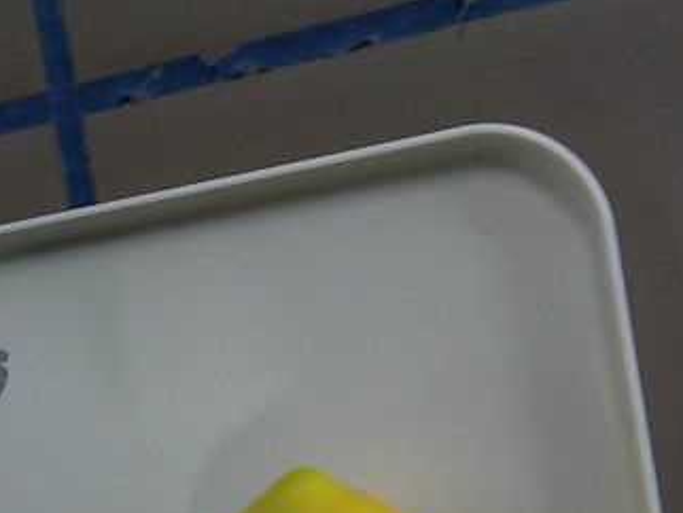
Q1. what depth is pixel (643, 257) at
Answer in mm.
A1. about 274 millimeters

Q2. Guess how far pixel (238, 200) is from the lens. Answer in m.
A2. about 0.297 meters

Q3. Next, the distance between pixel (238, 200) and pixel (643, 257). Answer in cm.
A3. about 11.9 centimeters

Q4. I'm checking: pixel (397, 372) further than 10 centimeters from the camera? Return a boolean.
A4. true

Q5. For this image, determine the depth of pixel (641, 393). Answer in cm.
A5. about 27.3 centimeters

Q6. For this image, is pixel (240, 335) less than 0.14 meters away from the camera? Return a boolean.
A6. false

